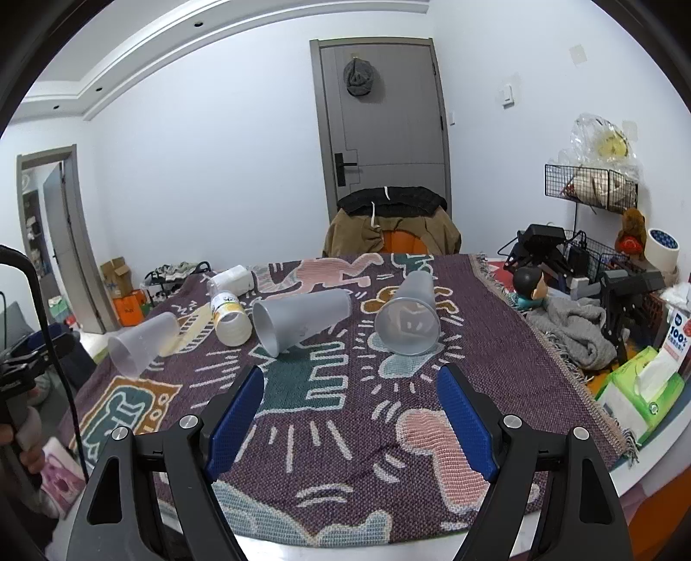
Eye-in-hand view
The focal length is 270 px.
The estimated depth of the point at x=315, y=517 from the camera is seven inches.
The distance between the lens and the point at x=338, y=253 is forty-eight inches.
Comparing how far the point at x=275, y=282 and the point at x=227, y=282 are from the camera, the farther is the point at x=275, y=282.
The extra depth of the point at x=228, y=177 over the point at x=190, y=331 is forty-seven inches.
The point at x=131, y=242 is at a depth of seventy-three inches.
